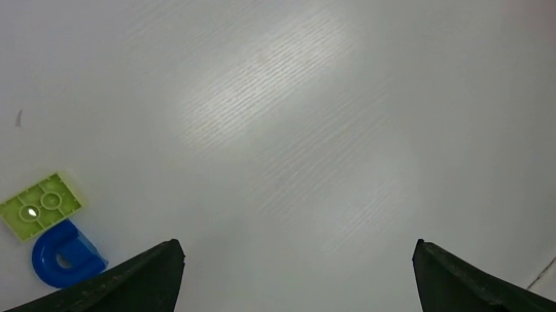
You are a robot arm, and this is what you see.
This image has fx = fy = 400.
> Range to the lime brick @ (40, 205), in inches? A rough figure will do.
11
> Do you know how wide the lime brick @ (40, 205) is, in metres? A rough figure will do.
0.03
